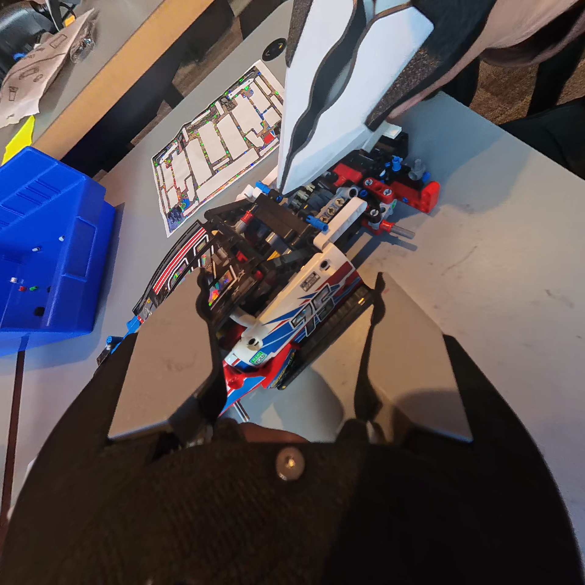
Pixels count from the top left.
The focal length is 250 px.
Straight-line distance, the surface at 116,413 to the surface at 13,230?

approximately 53.3 cm

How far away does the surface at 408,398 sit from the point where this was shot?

approximately 6.6 cm

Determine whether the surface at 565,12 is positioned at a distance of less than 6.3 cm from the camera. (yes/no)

no

